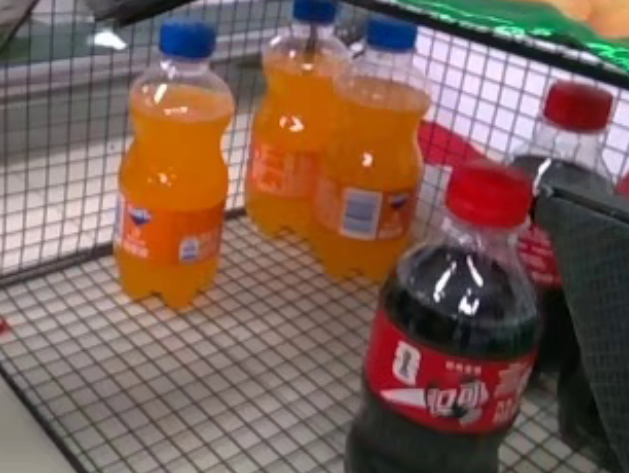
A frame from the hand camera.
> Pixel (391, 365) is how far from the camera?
31.8 centimeters
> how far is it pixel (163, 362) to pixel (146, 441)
5.6 centimeters
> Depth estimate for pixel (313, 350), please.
44.9 centimeters
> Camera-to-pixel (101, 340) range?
42.4 centimeters
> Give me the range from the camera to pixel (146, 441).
36.9 centimeters
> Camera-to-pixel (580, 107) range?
39.3 centimeters
